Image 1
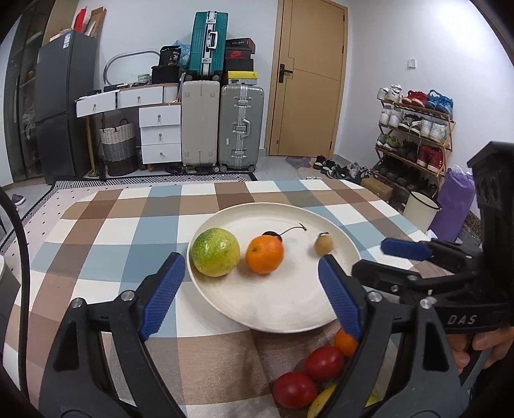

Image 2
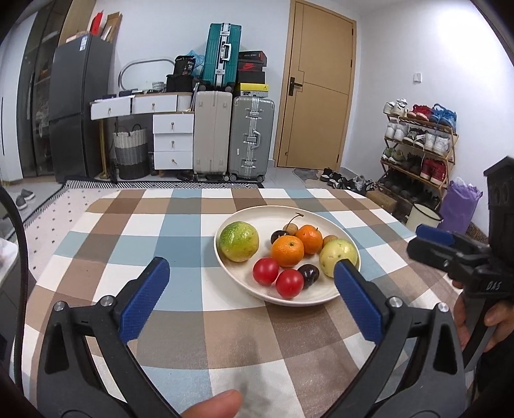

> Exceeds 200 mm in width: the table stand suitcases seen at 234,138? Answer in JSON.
{"result": true}
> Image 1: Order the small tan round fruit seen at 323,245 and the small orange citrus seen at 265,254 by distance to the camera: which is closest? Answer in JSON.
{"result": "small orange citrus"}
